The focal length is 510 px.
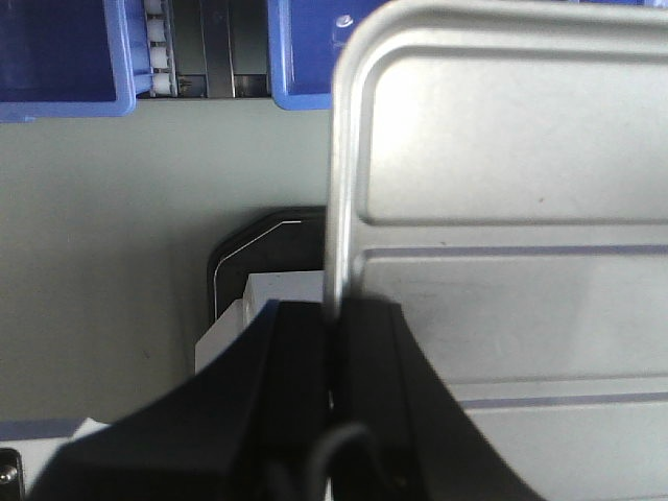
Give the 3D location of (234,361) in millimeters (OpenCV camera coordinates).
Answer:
(-15, 24, 91)

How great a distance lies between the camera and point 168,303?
106.8cm

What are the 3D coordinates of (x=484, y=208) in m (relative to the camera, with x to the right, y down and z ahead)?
(0.038, -0.005, 0.121)

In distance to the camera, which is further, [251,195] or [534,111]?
[251,195]

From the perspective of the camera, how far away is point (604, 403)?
162 millimetres

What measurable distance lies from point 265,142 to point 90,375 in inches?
24.82

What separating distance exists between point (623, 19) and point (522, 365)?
0.096 m

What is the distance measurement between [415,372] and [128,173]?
38.02 inches

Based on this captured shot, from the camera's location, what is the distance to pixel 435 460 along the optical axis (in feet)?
0.222

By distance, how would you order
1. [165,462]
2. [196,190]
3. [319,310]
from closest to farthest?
1. [165,462]
2. [319,310]
3. [196,190]

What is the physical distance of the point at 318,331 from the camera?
4.20 inches

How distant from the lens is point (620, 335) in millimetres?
151

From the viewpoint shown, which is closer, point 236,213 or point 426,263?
point 426,263

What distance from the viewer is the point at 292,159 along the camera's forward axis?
0.975m

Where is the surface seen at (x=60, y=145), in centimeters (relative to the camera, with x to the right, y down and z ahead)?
(-48.0, -15.2, 95.1)

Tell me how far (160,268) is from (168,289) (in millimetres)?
50

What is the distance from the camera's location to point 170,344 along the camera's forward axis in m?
1.096

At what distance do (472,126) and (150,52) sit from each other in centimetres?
60.9

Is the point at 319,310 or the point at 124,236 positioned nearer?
the point at 319,310

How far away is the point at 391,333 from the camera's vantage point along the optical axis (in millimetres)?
104

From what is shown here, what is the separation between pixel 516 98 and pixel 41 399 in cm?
125.5

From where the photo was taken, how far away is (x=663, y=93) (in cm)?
12.5

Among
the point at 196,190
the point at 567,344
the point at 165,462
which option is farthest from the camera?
the point at 196,190
